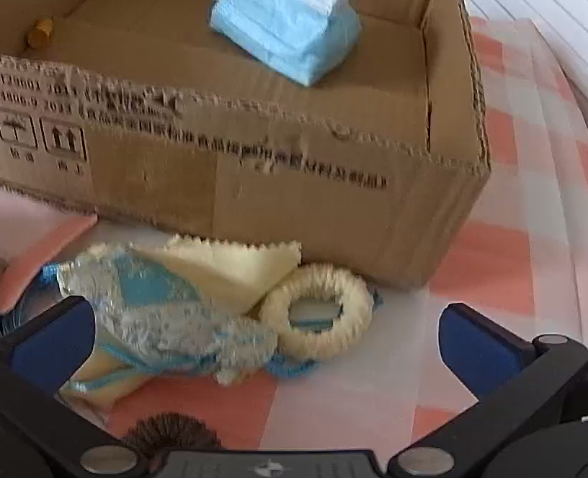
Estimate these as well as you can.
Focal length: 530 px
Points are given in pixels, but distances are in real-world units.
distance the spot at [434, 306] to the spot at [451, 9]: 183 millimetres.
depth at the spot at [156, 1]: 345 millimetres.
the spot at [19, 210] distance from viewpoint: 231 millimetres.
